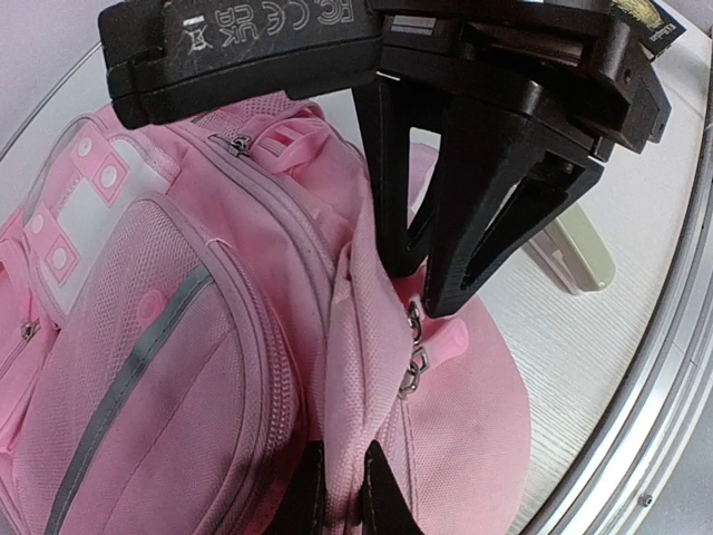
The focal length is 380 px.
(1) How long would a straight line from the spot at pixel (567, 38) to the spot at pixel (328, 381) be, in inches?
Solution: 3.7 inches
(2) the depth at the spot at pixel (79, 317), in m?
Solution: 0.146 metres
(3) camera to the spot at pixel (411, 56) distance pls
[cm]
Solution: 9.6 centimetres
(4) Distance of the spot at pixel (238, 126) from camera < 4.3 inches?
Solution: No
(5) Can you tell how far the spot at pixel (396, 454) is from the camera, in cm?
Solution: 10.0 centimetres
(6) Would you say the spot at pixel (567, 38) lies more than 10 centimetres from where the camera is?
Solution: No
